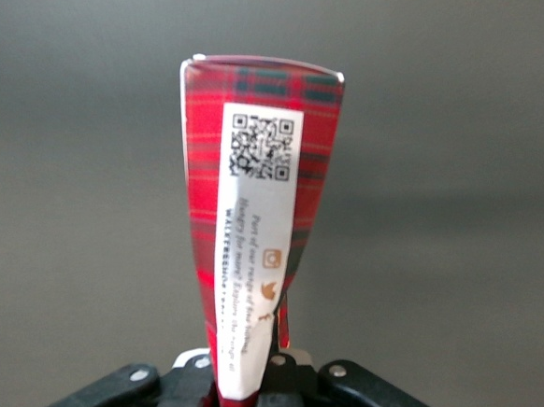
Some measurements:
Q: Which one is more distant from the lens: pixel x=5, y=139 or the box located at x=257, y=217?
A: Pixel x=5, y=139.
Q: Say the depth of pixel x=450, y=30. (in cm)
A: 28.3 cm.
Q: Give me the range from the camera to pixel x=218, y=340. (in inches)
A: 3.6 in.
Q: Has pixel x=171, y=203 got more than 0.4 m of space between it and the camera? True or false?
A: False.
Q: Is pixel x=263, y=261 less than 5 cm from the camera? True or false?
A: False.
